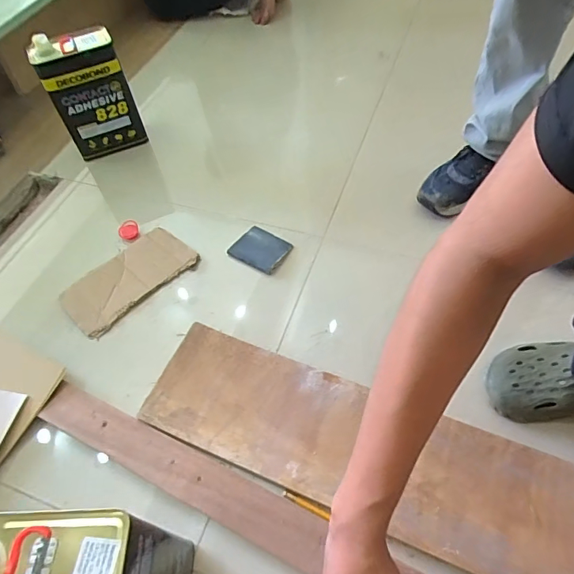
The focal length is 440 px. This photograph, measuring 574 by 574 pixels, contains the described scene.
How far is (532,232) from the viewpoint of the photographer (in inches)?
9.57

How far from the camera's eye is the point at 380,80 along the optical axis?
4.609 ft

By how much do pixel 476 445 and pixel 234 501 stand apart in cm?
35.3

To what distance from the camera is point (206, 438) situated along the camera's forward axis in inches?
25.99

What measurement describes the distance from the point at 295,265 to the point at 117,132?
1.944 feet

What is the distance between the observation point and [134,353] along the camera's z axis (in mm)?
789

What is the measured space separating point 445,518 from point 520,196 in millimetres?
504

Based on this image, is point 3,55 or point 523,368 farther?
point 3,55

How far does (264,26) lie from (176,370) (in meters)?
1.36

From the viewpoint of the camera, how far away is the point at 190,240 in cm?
139.6

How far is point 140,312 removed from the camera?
0.83 meters

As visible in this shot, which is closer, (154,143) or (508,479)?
(508,479)

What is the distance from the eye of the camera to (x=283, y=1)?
164.6cm

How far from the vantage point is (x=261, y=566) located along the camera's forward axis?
1.857 ft

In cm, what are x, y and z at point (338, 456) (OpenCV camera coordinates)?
(7.4, 24.3, 63.0)

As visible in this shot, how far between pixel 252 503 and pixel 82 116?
0.92m

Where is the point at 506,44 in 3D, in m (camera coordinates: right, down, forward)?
(0.354, -0.390, 0.708)

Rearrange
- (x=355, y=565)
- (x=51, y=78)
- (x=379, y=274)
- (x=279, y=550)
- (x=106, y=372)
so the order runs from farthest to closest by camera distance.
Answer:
(x=51, y=78), (x=379, y=274), (x=106, y=372), (x=279, y=550), (x=355, y=565)

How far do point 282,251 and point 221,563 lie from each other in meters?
0.53

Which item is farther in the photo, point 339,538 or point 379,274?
point 379,274

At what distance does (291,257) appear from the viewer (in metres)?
0.89

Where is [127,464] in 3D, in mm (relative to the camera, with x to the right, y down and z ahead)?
(-233, 260, 643)

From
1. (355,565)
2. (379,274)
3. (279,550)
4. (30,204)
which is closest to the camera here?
(355,565)
